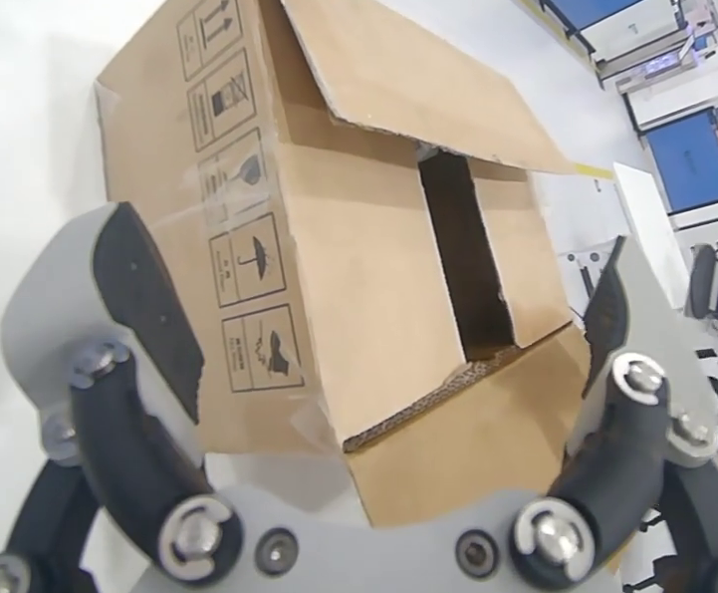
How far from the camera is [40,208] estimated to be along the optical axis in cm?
26.9

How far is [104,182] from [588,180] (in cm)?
395.1

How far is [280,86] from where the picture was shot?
0.20 m

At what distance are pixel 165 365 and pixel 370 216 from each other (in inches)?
6.15

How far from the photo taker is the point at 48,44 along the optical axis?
0.916 feet

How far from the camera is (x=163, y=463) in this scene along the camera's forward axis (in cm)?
7.4

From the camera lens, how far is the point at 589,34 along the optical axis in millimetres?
4231

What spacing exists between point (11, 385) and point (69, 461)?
20.8cm

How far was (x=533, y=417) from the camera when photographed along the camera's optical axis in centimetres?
28.9

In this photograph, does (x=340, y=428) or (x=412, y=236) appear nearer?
(x=340, y=428)

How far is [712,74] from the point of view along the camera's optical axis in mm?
4390

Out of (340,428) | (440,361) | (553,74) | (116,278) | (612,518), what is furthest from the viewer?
(553,74)

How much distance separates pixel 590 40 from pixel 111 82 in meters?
5.36

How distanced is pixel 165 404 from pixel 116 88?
26.7 centimetres

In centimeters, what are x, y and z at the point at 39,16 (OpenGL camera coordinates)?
(-20.6, 17.6, -27.7)

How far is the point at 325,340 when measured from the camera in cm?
19.6

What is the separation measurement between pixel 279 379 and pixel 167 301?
0.348ft

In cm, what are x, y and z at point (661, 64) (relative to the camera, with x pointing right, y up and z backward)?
(328.8, 248.3, -465.0)

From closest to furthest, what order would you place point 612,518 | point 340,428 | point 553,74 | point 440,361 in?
point 612,518, point 340,428, point 440,361, point 553,74

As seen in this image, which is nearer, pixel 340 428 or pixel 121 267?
pixel 121 267

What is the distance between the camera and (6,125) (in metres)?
0.26

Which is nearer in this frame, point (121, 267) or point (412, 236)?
point (121, 267)

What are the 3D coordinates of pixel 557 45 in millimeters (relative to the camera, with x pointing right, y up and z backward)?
(1796, 2252, -3927)
